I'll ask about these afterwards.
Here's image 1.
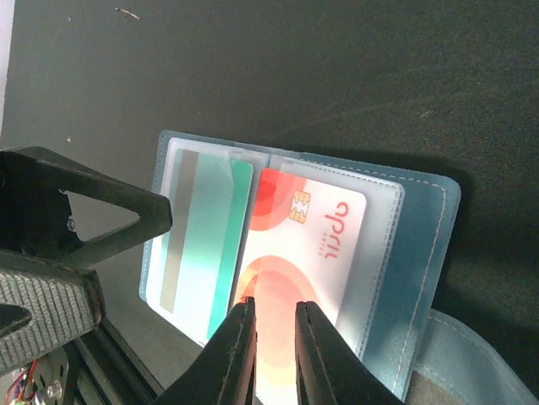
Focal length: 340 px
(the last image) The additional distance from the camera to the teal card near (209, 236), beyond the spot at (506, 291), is 6.2 cm.
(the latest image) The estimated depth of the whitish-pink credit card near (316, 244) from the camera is 11.9 cm.
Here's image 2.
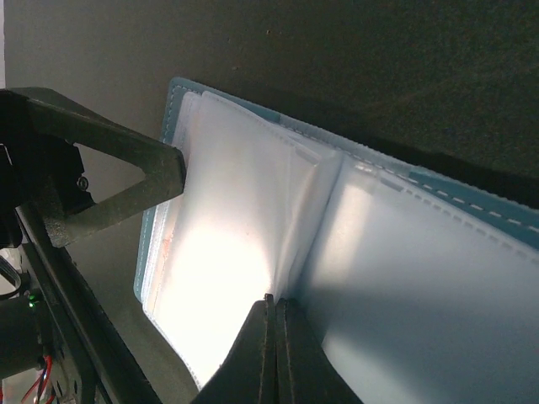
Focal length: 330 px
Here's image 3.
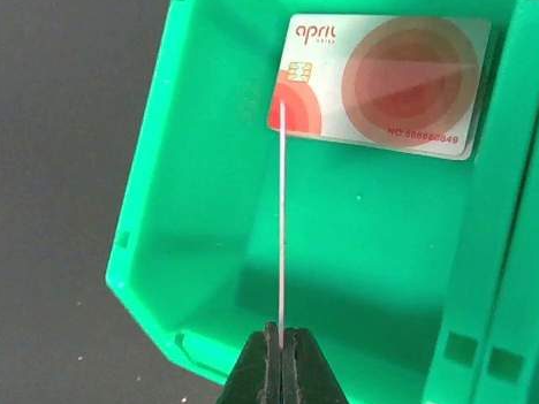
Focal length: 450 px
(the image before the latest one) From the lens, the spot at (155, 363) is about 17.0 cm away.
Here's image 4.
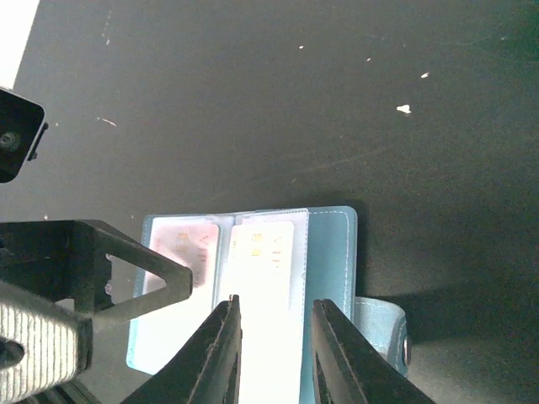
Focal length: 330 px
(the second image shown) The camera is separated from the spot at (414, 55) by 6.9 cm.
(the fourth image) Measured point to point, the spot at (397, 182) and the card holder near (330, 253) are 4.6 cm apart.
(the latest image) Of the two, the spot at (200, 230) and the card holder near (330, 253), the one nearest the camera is the card holder near (330, 253).
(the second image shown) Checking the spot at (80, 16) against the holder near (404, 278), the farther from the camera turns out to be the spot at (80, 16).
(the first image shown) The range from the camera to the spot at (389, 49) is 11.7 cm.
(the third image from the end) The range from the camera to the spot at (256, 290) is 9.1 cm.
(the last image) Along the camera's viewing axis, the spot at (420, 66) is 15.7 cm out.
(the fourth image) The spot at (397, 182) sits 15.3 cm from the camera.
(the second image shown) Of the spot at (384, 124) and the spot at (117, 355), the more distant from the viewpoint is the spot at (117, 355).
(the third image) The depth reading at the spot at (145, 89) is 26.7 cm.
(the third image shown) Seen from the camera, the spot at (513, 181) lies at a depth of 10.4 cm.
